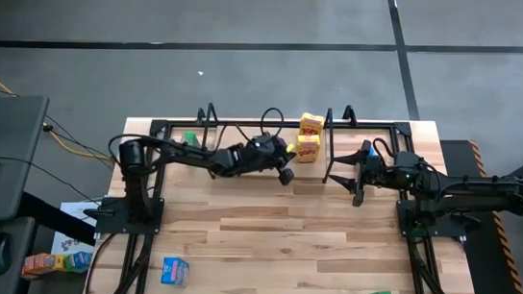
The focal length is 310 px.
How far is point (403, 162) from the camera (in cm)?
73.5
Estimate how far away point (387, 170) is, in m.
0.809
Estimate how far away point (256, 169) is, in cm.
91.5
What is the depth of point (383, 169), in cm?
81.0
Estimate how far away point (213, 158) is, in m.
0.824
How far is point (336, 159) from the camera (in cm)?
86.0
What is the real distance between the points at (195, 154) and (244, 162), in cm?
14.1
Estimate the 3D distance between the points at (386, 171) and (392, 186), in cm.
4.5
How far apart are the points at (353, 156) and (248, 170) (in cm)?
30.1
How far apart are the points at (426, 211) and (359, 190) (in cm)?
25.4
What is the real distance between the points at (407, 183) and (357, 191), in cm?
13.6
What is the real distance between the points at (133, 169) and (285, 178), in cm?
42.0
